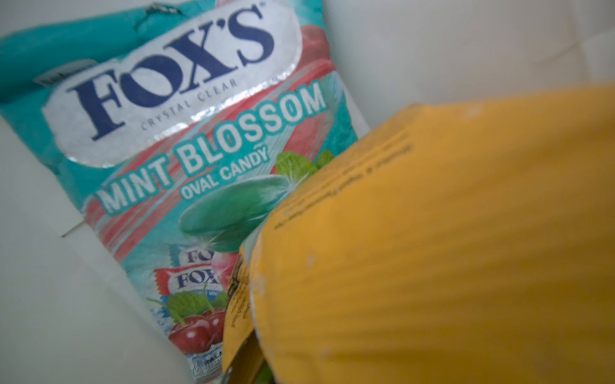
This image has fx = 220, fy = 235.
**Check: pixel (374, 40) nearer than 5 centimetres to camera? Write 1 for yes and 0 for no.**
0

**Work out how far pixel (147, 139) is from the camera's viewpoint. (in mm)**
80 millimetres

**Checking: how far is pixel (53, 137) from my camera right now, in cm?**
8.0 centimetres

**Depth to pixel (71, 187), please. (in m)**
0.084 metres

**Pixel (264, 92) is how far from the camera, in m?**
0.084 metres

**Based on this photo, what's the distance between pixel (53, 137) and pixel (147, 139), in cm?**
3.5 centimetres

